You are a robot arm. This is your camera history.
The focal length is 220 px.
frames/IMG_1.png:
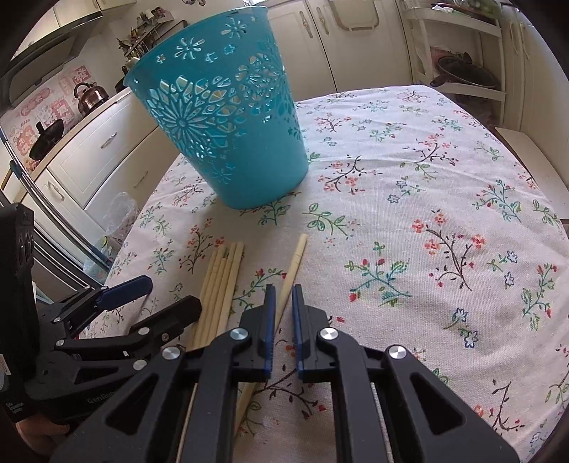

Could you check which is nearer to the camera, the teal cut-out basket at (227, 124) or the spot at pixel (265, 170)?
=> the teal cut-out basket at (227, 124)
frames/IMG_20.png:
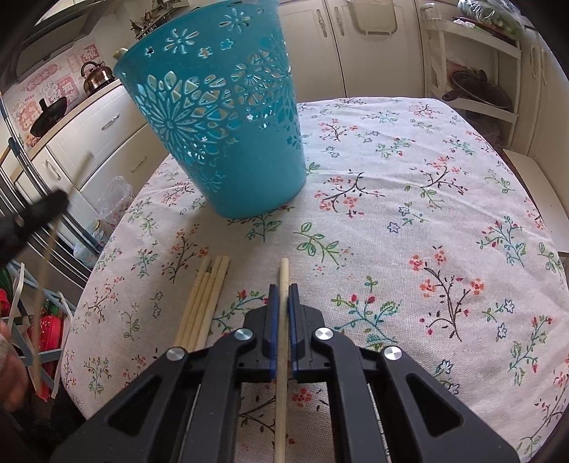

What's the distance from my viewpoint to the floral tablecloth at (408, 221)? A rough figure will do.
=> 138 mm
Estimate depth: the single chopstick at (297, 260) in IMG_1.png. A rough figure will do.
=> 147 mm
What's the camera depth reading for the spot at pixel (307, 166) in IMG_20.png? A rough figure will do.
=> 207 mm
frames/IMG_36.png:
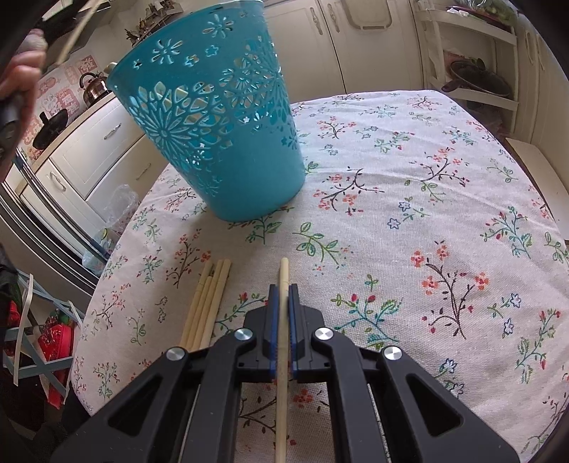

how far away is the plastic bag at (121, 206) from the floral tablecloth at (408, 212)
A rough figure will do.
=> 1051 mm
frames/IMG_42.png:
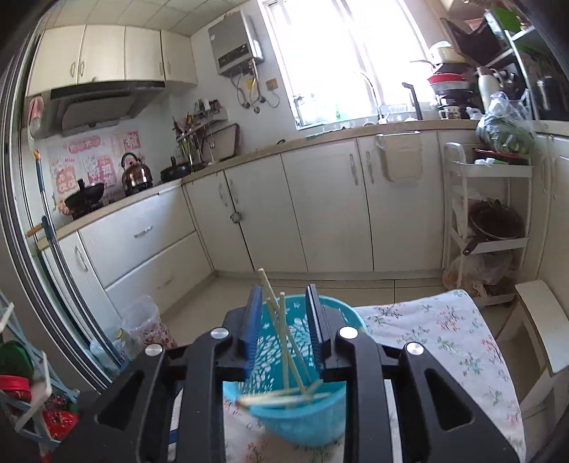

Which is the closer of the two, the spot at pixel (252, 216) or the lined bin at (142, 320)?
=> the lined bin at (142, 320)
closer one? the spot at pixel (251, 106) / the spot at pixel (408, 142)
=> the spot at pixel (408, 142)
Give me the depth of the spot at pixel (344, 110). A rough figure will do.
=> 1300 mm
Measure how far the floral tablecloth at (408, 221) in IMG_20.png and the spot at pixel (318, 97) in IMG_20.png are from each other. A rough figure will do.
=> 991 mm
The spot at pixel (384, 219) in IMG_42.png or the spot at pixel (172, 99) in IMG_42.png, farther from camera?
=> the spot at pixel (172, 99) in IMG_42.png
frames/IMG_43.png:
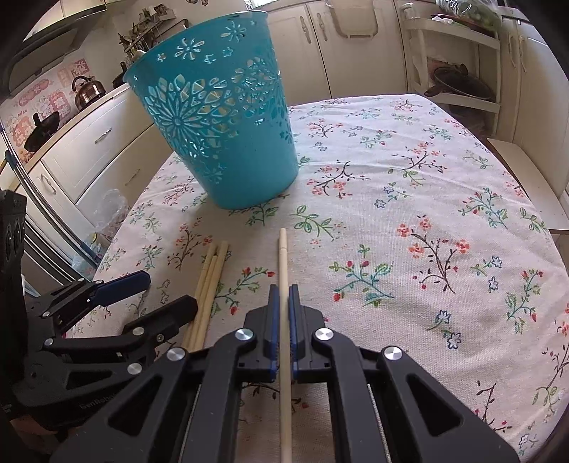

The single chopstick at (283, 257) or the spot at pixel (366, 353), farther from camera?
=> the single chopstick at (283, 257)
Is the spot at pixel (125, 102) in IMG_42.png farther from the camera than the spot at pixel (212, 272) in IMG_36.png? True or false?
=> true
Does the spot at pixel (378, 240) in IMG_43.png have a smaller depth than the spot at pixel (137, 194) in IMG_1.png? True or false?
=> true
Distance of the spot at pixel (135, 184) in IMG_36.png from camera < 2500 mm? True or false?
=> true
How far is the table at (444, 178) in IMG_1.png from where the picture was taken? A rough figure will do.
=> 141 mm
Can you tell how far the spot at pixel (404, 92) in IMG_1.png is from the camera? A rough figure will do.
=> 254 mm
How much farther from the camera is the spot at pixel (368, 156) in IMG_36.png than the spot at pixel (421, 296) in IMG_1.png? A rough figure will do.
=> 87 mm
